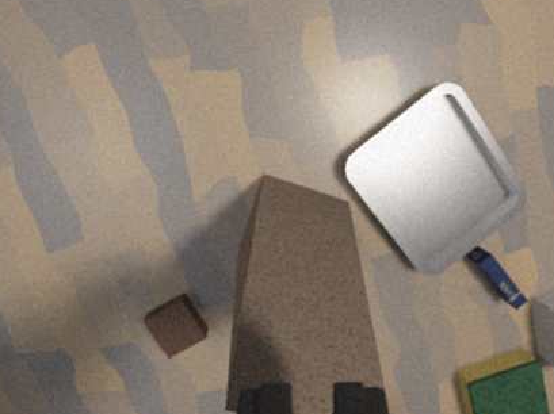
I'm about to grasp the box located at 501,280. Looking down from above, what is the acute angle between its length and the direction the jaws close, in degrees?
About 50 degrees
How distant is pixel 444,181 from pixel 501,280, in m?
About 0.086 m
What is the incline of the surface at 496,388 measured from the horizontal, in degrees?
About 0 degrees
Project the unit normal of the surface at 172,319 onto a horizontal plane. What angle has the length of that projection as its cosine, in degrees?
About 90 degrees
